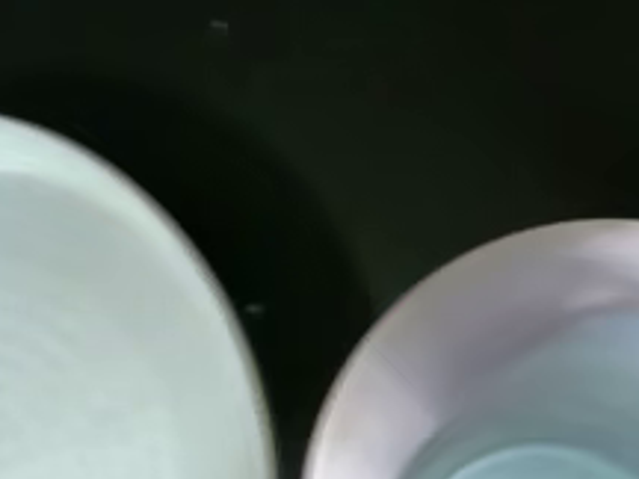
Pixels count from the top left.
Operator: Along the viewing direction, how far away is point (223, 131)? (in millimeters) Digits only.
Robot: 258
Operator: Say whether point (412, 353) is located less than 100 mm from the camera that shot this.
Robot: No.
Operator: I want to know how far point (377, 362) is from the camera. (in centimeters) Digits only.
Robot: 18.7
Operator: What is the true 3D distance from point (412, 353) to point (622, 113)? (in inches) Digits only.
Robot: 3.0
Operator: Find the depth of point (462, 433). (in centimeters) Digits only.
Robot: 13.9
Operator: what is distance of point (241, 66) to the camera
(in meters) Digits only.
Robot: 0.256
